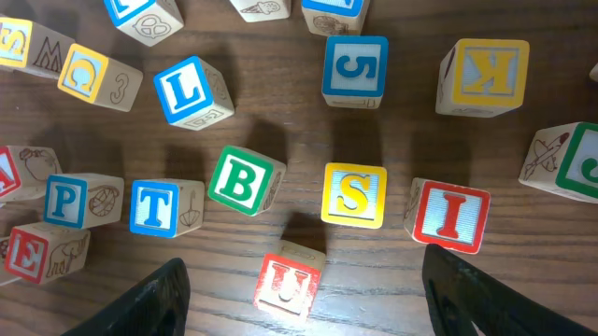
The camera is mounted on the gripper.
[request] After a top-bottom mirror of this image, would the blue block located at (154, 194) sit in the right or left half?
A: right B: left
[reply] B
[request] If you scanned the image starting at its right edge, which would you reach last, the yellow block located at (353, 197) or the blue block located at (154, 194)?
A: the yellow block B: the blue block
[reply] B
